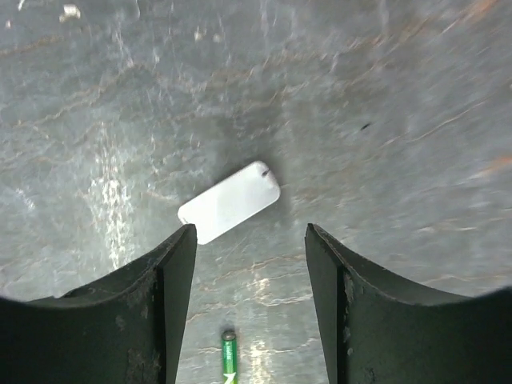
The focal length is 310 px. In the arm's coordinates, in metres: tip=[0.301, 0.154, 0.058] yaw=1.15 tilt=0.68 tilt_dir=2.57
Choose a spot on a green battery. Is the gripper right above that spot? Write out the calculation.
Green battery: pixel (230, 372)
Spot straight below the gripper: (241, 206)
Offset right in the image ≈ -0.010 m
Offset up in the image ≈ -0.115 m
Image right, in the arm's axes = (cos(yaw), sin(yaw)) = (cos(1.15), sin(1.15)) = (0.408, 0.913)
Image up, in the arm's axes = (-sin(yaw), cos(yaw)) = (-0.913, 0.408)
Move = offset right × image right + offset up × image up = -0.010 × (0.408, 0.913) + (-0.115) × (-0.913, 0.408) = (0.101, -0.056) m
Goal = tip + move = (0.301, 0.154) + (0.101, -0.056) = (0.402, 0.098) m
Length of the move = √(0.101² + (-0.056)²) = 0.115 m
Lined up (within 0.02 m)? 0.115 ≥ 0.02, so no
